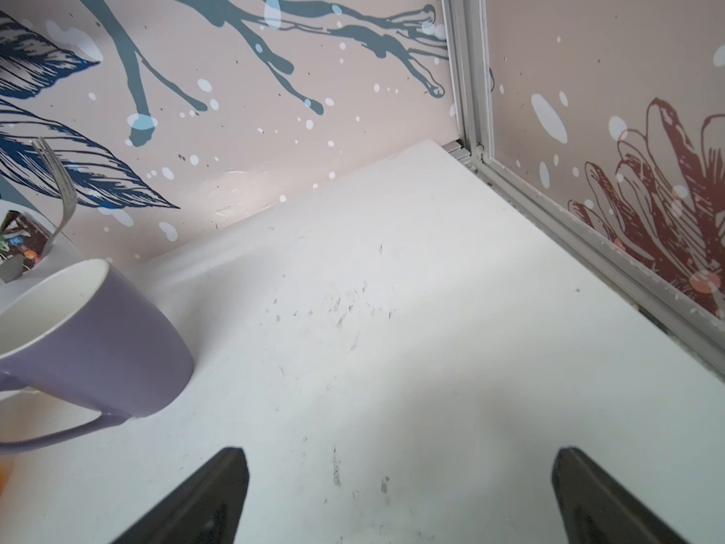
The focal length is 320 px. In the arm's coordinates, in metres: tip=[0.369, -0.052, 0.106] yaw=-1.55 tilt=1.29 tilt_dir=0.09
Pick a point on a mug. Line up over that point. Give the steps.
Mug: at (82, 340)
Spot straight below the gripper: (444, 540)
Gap right in the image ≈ -0.211 m
Gap up in the image ≈ 0.085 m
Image right, in the arm's axes = (cos(yaw), sin(yaw)) = (cos(-1.55), sin(-1.55)) = (0.021, -1.000)
Image up, in the arm's axes = (-sin(yaw), cos(yaw)) = (1.000, 0.021)
Move = gap right × image right + gap up × image up = -0.211 × (0.021, -1.000) + 0.085 × (1.000, 0.021) = (0.081, 0.213) m
Goal = tip + move = (0.369, -0.052) + (0.081, 0.213) = (0.450, 0.161) m
Distance to move = √(0.081² + 0.213²) = 0.228 m
Lined up to begin with (within 0.02 m)? 0.228 ≥ 0.02, so no
